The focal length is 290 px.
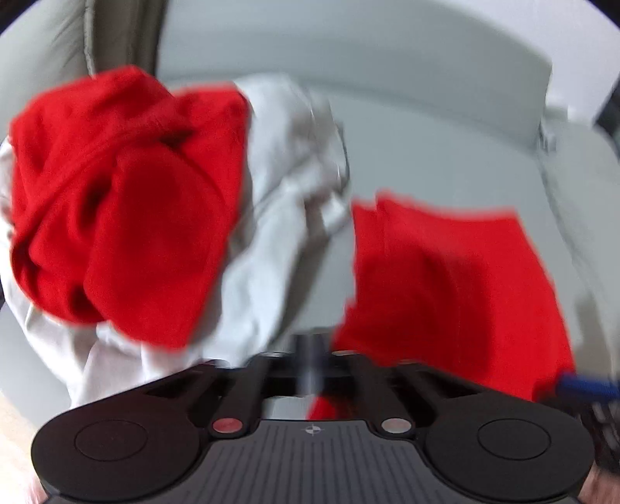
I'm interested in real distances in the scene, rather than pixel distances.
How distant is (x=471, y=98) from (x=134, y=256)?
635 mm

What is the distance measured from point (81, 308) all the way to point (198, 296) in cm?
7.2

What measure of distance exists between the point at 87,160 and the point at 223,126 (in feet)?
0.317

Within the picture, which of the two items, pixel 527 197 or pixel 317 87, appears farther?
pixel 317 87

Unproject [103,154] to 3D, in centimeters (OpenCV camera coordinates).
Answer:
(-10.9, -6.1, 11.3)

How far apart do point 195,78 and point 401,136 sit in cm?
42.1

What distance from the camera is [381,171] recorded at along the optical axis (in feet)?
1.022

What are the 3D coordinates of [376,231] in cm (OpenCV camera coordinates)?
(5.8, -3.4, 24.7)

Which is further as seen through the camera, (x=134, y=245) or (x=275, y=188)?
(x=275, y=188)

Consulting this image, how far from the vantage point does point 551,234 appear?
309 mm

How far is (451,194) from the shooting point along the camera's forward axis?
30.9 centimetres

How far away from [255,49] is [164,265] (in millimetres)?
532

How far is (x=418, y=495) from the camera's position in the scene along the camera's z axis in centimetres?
3.7

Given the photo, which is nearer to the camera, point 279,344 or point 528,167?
point 279,344

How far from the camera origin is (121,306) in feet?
0.400

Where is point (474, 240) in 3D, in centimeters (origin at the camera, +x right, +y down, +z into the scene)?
(16.9, -3.1, 26.3)

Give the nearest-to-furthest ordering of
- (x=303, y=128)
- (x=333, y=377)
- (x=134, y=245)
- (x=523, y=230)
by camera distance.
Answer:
(x=333, y=377), (x=134, y=245), (x=303, y=128), (x=523, y=230)

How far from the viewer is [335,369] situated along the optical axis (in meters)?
0.101

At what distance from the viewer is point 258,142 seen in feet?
0.625

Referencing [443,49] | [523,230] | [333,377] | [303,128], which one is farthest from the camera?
[443,49]

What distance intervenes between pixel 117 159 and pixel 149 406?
126mm

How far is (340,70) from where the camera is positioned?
46.0cm

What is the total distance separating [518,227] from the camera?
29.0cm
